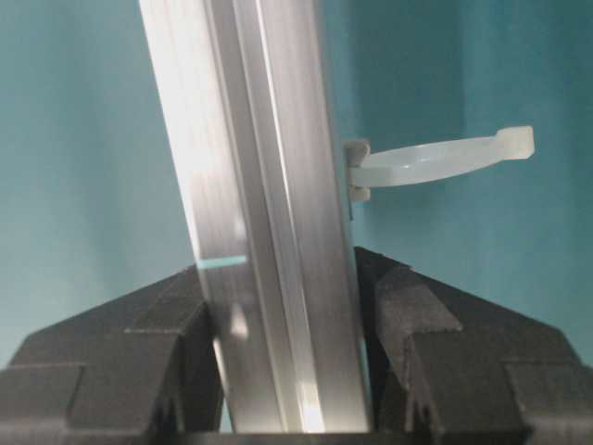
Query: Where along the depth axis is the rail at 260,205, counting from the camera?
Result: 109 millimetres
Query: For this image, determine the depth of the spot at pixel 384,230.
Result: 290 millimetres
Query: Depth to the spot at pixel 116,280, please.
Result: 297 millimetres
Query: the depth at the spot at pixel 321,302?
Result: 112 millimetres
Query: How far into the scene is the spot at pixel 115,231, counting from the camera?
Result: 291 millimetres
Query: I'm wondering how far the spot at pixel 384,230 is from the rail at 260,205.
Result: 188 millimetres
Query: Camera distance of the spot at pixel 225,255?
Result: 110 millimetres
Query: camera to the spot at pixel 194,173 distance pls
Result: 107 millimetres
